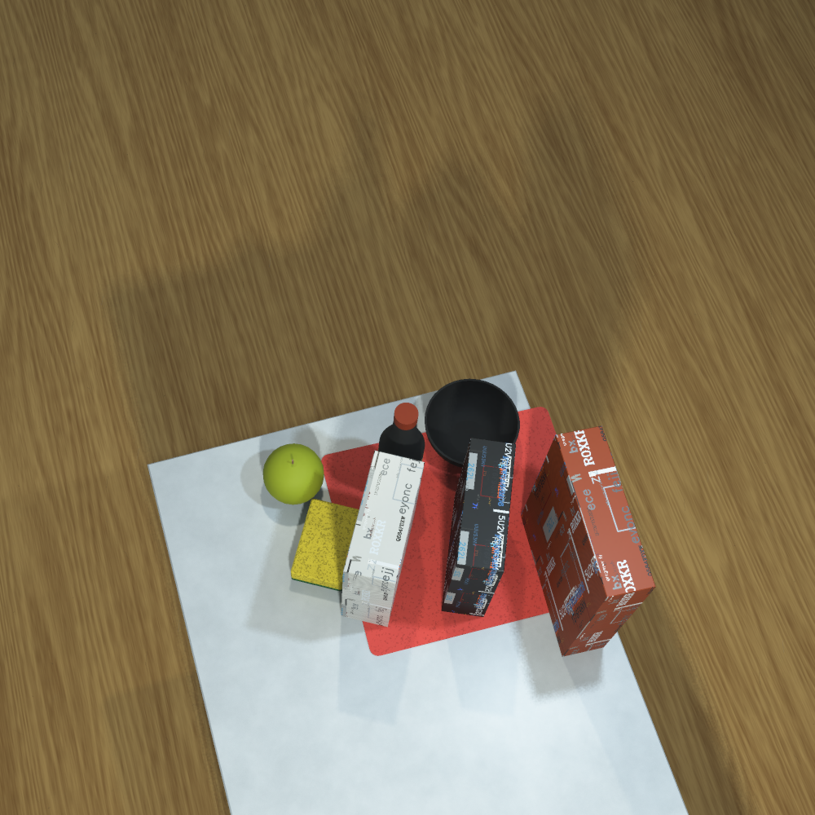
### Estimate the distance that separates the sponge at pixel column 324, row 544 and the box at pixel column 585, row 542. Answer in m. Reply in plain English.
The vector from the sponge at pixel column 324, row 544 to the box at pixel column 585, row 542 has a length of 0.39 metres.

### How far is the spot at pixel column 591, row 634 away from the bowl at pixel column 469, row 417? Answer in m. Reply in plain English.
Going straight from the spot at pixel column 591, row 634 to the bowl at pixel column 469, row 417 covers 0.38 metres.

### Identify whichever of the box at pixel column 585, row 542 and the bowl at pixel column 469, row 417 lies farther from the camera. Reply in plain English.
Of the box at pixel column 585, row 542 and the bowl at pixel column 469, row 417, the more distant from the viewpoint is the bowl.

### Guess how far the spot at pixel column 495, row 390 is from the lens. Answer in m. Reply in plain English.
The spot at pixel column 495, row 390 is at a depth of 1.68 metres.

